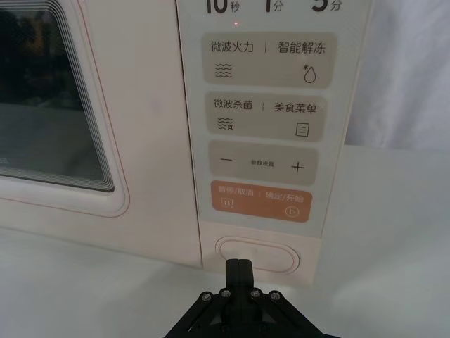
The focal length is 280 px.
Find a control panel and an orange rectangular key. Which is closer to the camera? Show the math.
Control panel: pixel (263, 127), depth ~ 14.0 cm
Orange rectangular key: pixel (261, 202), depth ~ 16.5 cm
Depths: 14.0 < 16.5
Answer: control panel
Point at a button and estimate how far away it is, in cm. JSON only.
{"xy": [257, 255], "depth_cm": 19.1}
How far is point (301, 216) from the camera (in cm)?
16.4
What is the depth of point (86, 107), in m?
0.168
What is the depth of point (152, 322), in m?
0.195
